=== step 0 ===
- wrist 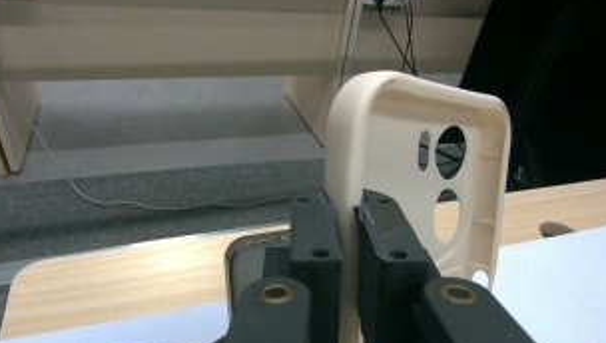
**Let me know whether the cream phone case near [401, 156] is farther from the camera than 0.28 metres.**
No

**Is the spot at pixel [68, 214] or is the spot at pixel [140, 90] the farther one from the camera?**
The spot at pixel [140, 90]

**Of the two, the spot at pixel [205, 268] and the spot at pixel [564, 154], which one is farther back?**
The spot at pixel [564, 154]

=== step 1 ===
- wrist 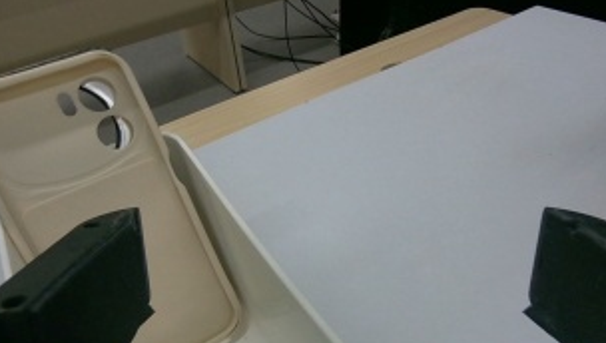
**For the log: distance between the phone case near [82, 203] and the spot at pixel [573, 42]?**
0.55 metres

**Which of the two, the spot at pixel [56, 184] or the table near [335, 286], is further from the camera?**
The table near [335, 286]

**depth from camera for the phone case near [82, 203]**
0.22 metres

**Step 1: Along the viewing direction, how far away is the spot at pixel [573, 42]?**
0.52 metres

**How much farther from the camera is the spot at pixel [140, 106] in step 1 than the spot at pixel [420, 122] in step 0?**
0.05 metres

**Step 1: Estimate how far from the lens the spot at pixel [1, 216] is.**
0.20 metres

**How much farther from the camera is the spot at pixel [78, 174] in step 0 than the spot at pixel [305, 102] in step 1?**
1.10 metres

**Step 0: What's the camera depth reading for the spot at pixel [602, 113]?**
1.21 metres

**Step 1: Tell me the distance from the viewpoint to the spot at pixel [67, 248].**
0.07 metres

